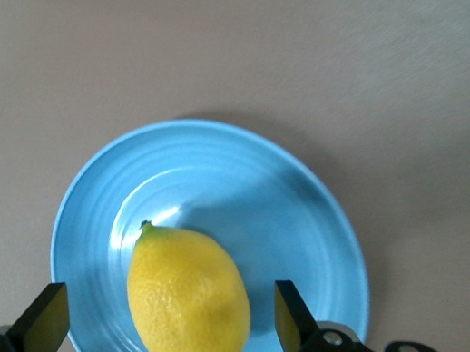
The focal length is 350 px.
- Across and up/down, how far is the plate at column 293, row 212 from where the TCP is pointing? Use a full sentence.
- To aim the arm at the plate, jog it 6.6 cm to the right and 2.5 cm up.
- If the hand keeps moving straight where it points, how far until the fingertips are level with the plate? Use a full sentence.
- The forward distance from the fingertips along the approach axis to the plate is 3.5 cm.
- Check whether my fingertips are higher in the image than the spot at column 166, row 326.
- Yes.
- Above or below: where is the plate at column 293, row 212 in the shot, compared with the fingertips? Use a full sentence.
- In the shot, the plate at column 293, row 212 is above the fingertips.
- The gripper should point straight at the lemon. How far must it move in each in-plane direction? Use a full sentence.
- The gripper is lined up with the lemon once it moves 0.8 cm to the right and 0.7 cm down.
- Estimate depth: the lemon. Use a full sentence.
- The range from the camera to the lemon is 16.7 cm.
